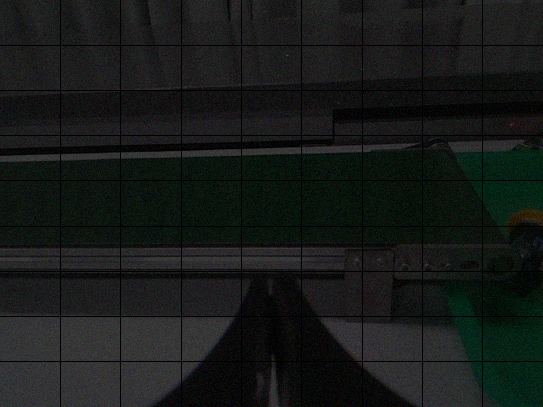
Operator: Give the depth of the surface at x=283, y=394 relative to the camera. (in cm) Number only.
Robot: 8.0
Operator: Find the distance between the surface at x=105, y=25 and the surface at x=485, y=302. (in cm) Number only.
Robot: 121.0
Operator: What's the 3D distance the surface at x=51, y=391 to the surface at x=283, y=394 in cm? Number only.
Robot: 28.1
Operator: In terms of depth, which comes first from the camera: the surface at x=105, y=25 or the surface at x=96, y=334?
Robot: surface at x=96, y=334
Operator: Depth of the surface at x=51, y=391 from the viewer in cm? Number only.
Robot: 29.3
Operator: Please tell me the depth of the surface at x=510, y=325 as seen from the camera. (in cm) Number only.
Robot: 30.8
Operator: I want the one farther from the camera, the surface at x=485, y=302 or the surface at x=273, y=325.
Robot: surface at x=485, y=302
